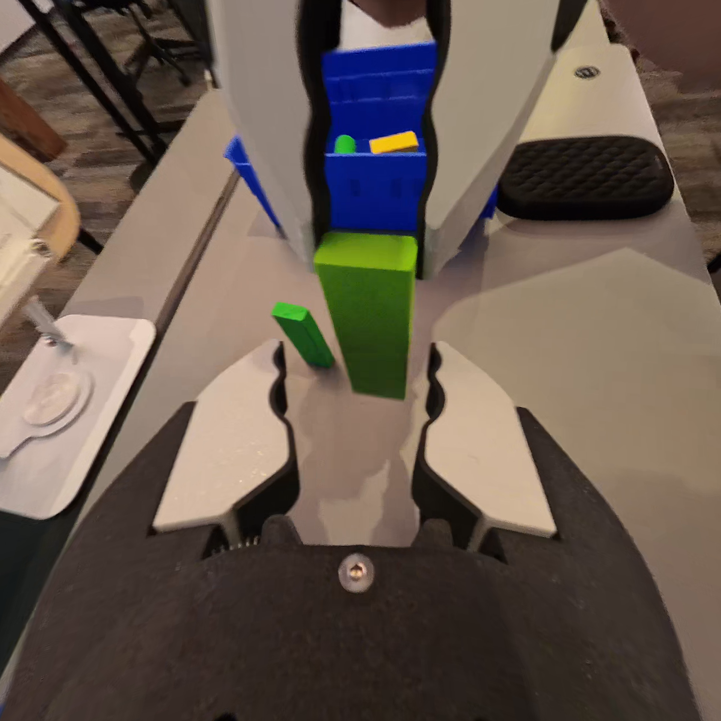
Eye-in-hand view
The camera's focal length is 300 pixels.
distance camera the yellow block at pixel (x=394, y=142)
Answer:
40.9 centimetres.
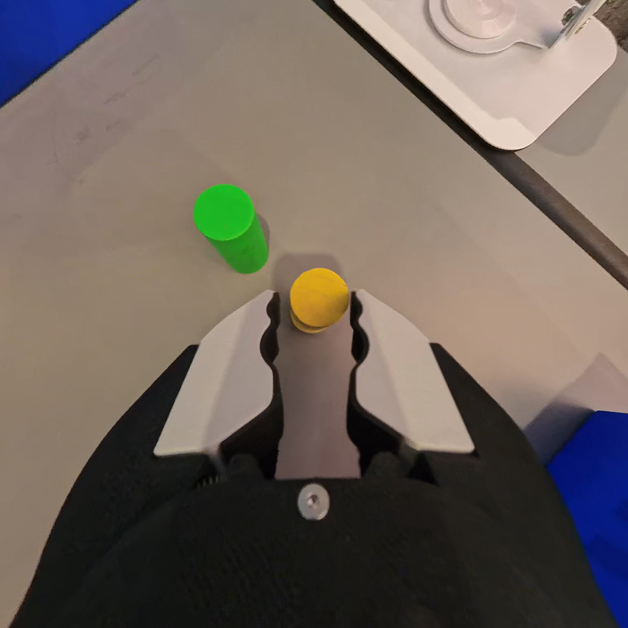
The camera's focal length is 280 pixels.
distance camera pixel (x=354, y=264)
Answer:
20.3 centimetres.
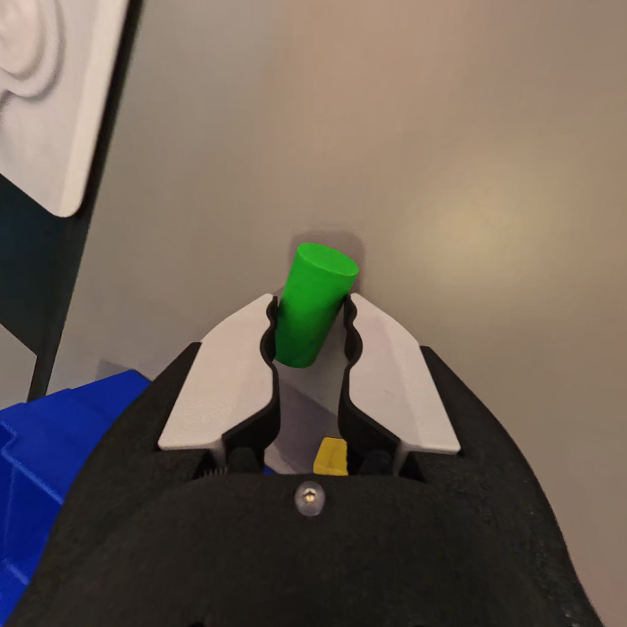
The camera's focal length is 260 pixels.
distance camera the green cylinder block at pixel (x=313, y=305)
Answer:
12.3 centimetres.
